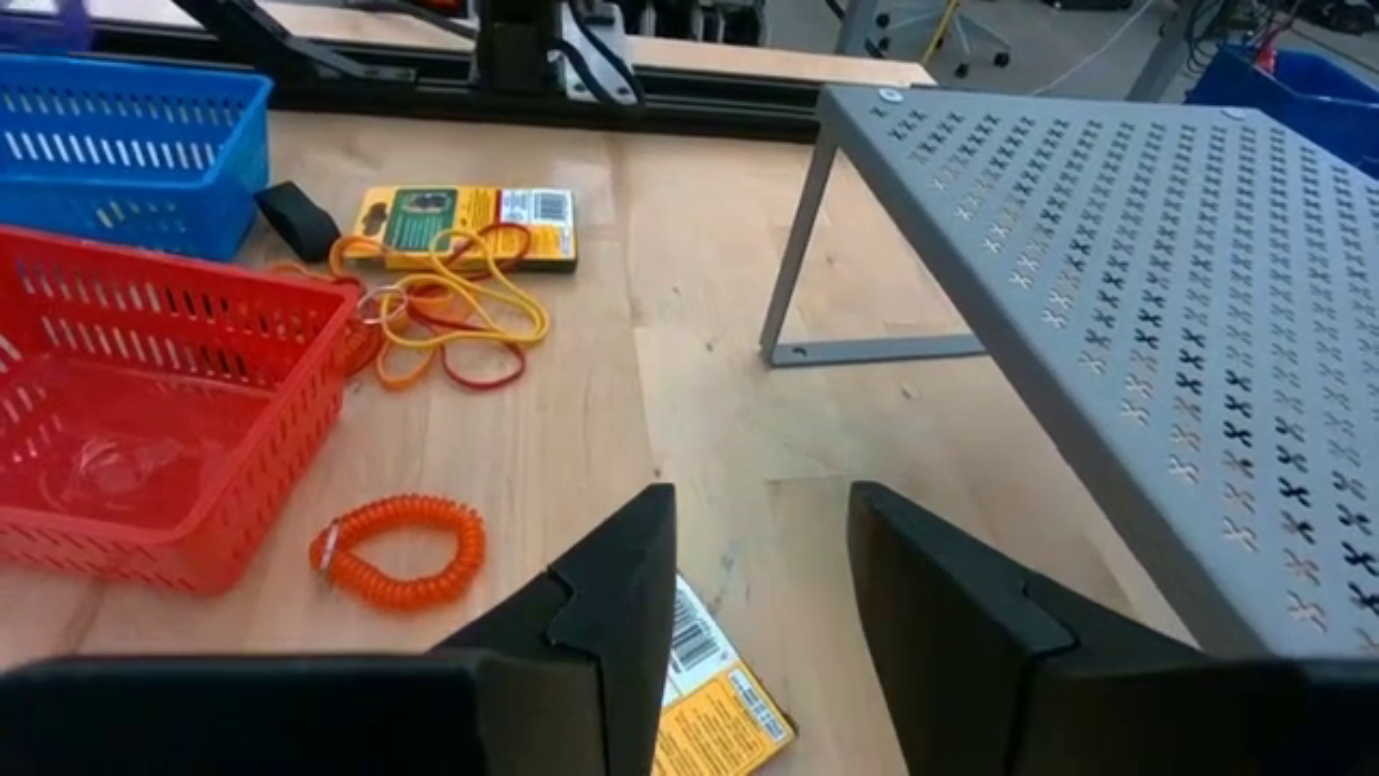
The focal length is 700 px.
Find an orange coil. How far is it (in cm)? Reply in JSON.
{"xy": [404, 509], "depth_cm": 26.0}
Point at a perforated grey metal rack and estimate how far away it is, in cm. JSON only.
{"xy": [1143, 238], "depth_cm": 21.5}
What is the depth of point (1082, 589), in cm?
28.3
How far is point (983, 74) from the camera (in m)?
2.977
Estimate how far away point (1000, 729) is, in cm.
6.3
